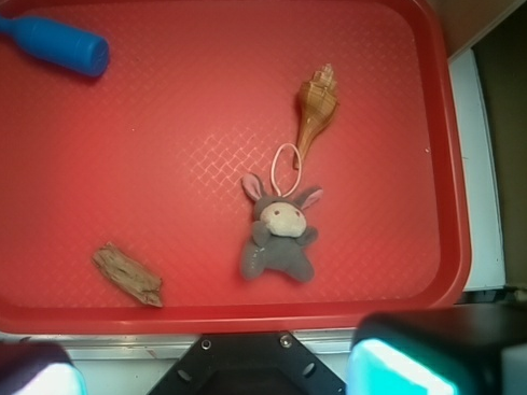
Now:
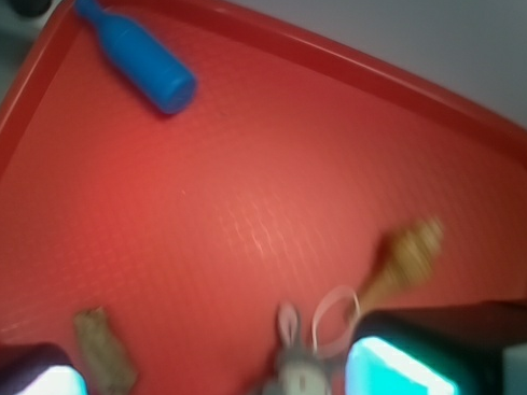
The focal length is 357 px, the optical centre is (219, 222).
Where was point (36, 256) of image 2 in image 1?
[42, 228]
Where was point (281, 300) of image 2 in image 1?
[241, 174]
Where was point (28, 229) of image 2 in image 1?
[26, 211]
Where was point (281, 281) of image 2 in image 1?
[236, 161]
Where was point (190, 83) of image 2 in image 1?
[101, 43]
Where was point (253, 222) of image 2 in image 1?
[196, 128]
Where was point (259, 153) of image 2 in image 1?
[177, 76]
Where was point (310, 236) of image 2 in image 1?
[243, 119]
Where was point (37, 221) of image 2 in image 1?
[30, 201]
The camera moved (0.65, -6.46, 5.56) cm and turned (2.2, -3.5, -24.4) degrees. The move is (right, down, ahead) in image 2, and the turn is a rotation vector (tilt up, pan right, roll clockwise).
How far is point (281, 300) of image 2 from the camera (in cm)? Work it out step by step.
In image 1: (241, 174)
Lens distortion: small
With the camera's turn undone = (241, 174) rotated by (-2.2, 3.5, 24.4) degrees = (277, 205)
Disparity in y = 205 - 300 = -95 px
Pixels from centre = 205 - 222 = -17 px
Depth = (focal length · move down - pixels from centre · move ahead) / disparity = (357 · (-6.46) - (-17) · 5.56) / (-95) = (-2306.22 - (-94.52)) / (-95) = -2211.7 / (-95) = 23.3 cm
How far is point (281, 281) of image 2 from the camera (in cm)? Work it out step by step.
In image 1: (236, 161)
Lens distortion: small
With the camera's turn undone = (236, 161) rotated by (-2.2, 3.5, 24.4) degrees = (278, 191)
Disparity in y = 191 - 281 = -90 px
Pixels from centre = 191 - 222 = -31 px
Depth = (focal length · move down - pixels from centre · move ahead) / disparity = (357 · (-6.46) - (-31) · 5.56) / (-90) = (-2306.22 - (-172.36)) / (-90) = -2133.86 / (-90) = 23.7 cm
